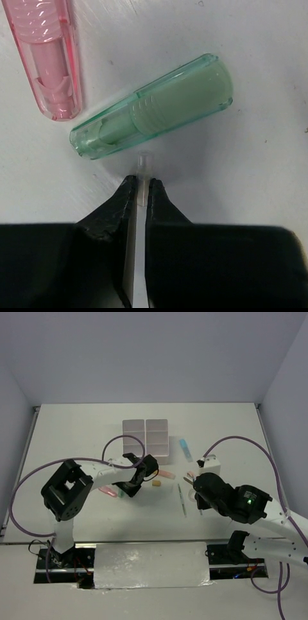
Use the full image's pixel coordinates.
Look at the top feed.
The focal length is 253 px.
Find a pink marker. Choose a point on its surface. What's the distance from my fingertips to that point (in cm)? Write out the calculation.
Where the fingertips would meet: at (143, 184), depth ≈ 14.9 cm
Pink marker: at (49, 58), depth ≈ 10.9 cm
Forward = object depth − fingertip depth = 10.9 − 14.9 = -4.0 cm
Right of the fingertips ≈ -4.0 cm
Down from the fingertips ≈ -6.0 cm
Distance = √(forward² + right² + down²) = √((-4.0)² + (-4.0)² + (-6.0)²) = 8.2 cm
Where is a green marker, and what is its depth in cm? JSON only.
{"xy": [154, 107], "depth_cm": 11.9}
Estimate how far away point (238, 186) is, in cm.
15.4
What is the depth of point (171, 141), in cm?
14.0
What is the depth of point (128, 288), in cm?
8.4
